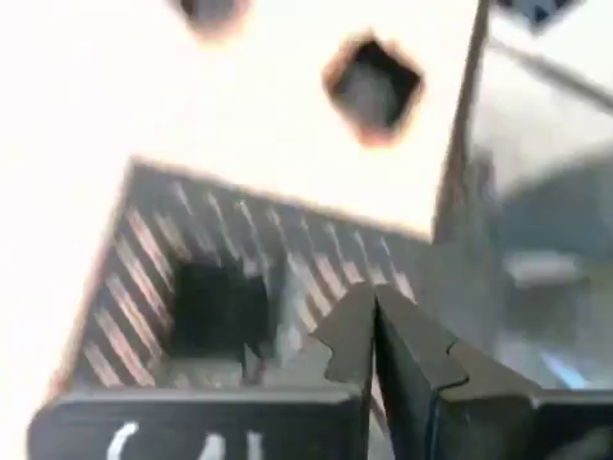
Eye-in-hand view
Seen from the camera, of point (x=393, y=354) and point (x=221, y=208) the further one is point (x=221, y=208).
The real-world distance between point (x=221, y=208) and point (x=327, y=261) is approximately 0.063 m.
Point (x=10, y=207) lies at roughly 0.335 m from the camera.
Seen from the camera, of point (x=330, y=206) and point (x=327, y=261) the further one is point (x=330, y=206).
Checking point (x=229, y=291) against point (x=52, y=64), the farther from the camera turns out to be point (x=52, y=64).
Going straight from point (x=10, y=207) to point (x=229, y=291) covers 0.229 m.
